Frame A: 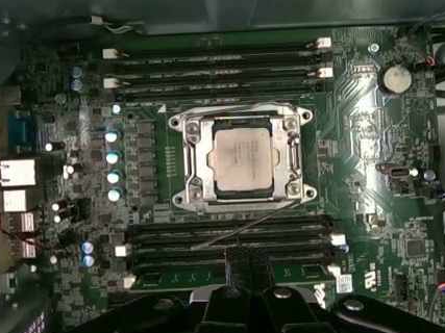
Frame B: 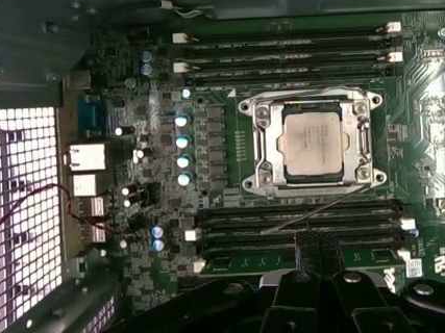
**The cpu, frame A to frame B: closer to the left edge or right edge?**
right edge

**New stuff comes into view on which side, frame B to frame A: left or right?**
right

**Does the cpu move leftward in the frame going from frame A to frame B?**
no

